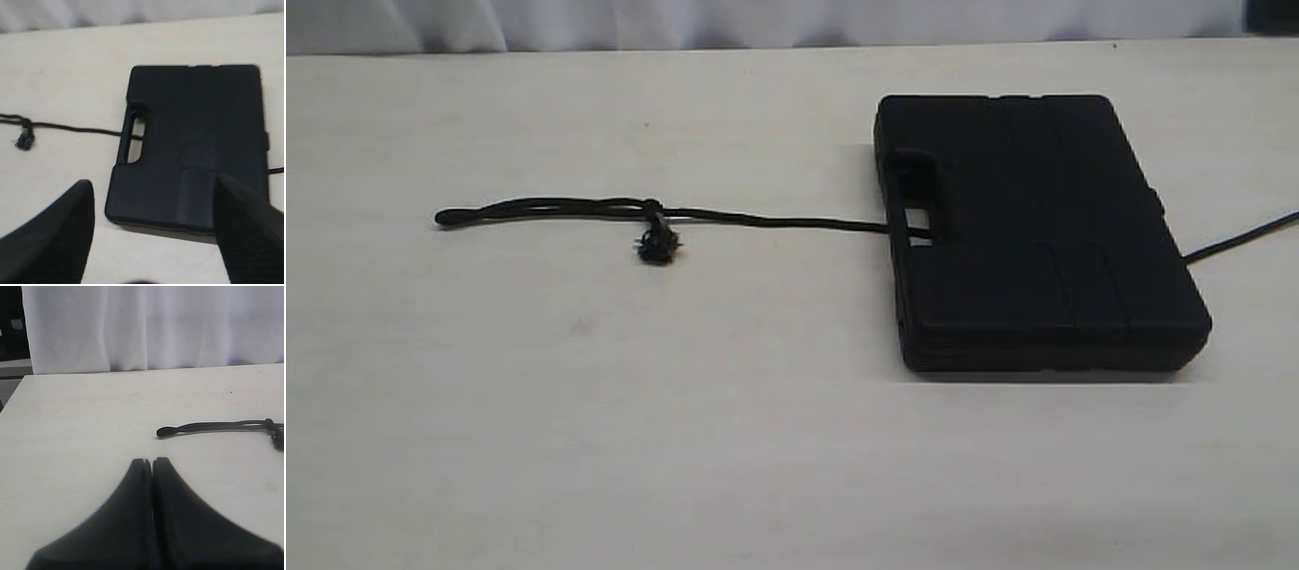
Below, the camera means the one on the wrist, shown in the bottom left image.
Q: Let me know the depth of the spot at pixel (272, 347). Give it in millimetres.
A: About 682 millimetres from the camera.
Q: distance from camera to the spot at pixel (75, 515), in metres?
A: Looks like 0.341 metres.
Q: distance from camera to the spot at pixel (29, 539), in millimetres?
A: Approximately 318 millimetres.
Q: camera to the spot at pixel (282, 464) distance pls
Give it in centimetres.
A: 40.4 centimetres, roughly.
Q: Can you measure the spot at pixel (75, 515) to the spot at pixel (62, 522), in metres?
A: Roughly 0.015 metres.
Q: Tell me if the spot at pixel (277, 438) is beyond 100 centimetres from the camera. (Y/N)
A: N
